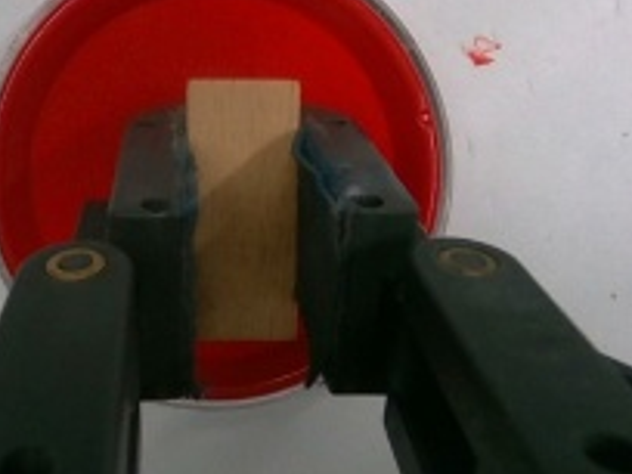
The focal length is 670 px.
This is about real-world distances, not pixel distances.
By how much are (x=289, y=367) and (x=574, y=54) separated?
0.08 metres

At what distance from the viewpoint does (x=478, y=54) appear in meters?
0.13

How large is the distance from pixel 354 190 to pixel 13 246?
6.1 centimetres

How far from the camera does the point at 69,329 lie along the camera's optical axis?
0.06m

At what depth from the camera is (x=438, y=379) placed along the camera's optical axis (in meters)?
0.07

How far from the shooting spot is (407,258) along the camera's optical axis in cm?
8.2

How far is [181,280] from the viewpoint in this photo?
0.08m

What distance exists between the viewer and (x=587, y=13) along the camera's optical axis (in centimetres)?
12.7

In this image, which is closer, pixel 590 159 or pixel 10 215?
pixel 10 215

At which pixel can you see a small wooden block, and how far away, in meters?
(249,209), 0.098 meters

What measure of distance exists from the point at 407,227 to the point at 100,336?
0.123 ft

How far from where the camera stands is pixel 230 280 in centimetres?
10.0

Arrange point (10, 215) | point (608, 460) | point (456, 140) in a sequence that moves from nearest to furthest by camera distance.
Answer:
1. point (608, 460)
2. point (10, 215)
3. point (456, 140)

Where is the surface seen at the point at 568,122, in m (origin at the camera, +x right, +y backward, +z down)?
(0.045, -0.130, -0.021)

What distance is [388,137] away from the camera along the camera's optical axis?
11.4cm

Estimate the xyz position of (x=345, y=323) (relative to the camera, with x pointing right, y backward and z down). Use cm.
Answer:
(0.3, -8.5, 1.1)

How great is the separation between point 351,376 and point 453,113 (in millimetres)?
60

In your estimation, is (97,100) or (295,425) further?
(295,425)
